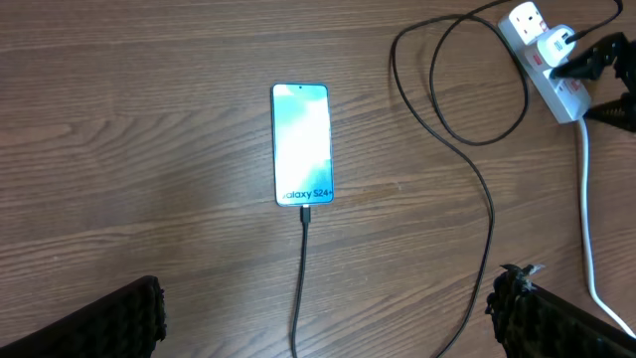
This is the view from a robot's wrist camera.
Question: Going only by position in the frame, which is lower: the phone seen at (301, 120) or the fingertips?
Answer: The fingertips.

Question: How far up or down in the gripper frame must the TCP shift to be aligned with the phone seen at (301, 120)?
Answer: 1.8 in down.

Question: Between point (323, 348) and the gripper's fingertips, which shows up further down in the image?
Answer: Point (323, 348).

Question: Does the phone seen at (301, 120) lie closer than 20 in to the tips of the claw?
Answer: Yep.

